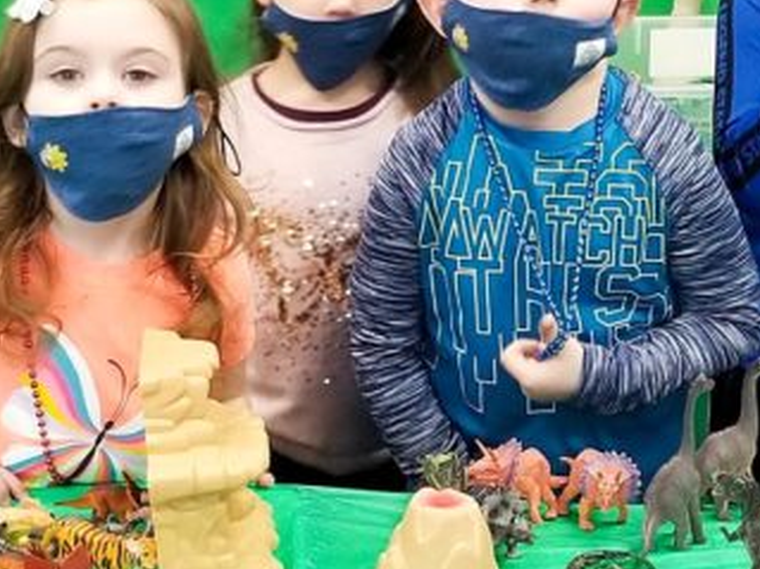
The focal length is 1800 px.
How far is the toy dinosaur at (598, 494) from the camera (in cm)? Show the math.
Opposite edges: (589, 449), (589, 531)
Real span ≈ 8.6 cm
Apparent span = 531 - 449 = 82 px
Distance from the camera = focal length · real span / apparent span = 1800 · 8.6 / 82 = 188.8 cm
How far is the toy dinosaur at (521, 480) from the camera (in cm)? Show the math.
Opposite edges: (470, 462), (561, 511)
Real span ≈ 10.8 cm
Apparent span = √((561 - 470)² + (511 - 462)²) = 103 px
Distance from the camera = focal length · real span / apparent span = 1800 · 10.8 / 103 = 188.7 cm
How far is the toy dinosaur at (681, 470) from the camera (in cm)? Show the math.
Opposite edges: (687, 390), (684, 549)
Real span ≈ 15.7 cm
Apparent span = √((687 - 684)² + (549 - 390)²) = 159 px
Distance from the camera = focal length · real span / apparent span = 1800 · 15.7 / 159 = 177.7 cm
